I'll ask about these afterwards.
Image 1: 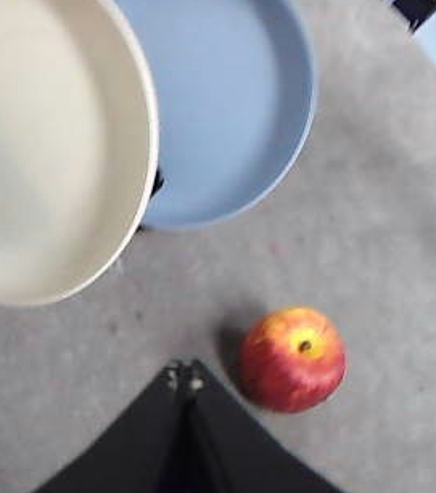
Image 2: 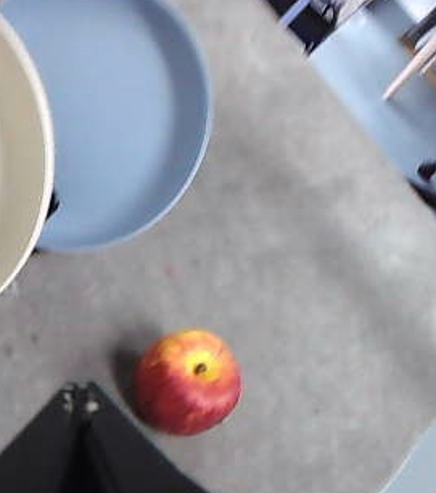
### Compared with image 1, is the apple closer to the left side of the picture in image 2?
yes

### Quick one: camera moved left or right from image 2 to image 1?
left

